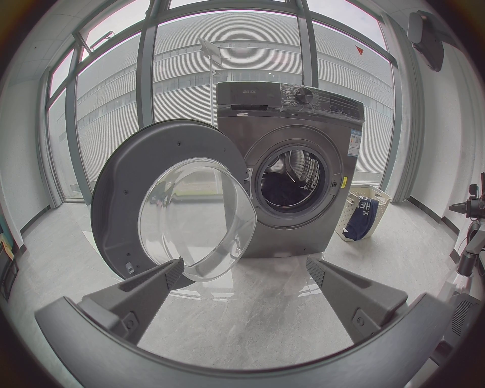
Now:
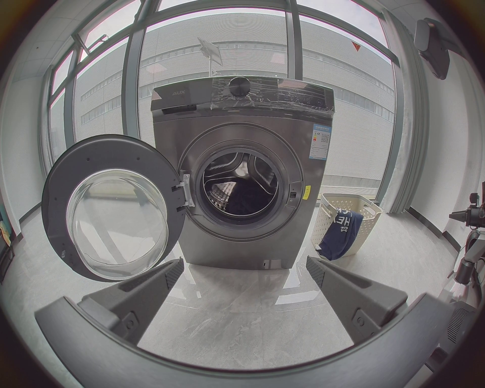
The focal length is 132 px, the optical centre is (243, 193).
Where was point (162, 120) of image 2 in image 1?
[231, 115]
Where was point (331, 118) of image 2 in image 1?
[361, 125]
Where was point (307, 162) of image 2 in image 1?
[345, 158]
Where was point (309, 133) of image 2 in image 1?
[348, 136]
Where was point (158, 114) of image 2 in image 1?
[225, 109]
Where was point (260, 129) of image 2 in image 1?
[316, 131]
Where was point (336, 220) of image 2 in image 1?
[359, 206]
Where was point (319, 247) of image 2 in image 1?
[346, 230]
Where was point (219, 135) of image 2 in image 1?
[284, 134]
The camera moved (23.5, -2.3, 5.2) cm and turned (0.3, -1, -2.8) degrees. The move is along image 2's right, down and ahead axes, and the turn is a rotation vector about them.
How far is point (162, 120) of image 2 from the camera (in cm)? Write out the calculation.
In image 1: (231, 115)
Lens distortion: too large to triangulate
Estimated depth ≈ 34.9 cm
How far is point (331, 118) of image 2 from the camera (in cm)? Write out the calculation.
In image 1: (361, 125)
Lens distortion: too large to triangulate
Estimated depth ≈ 32.8 cm
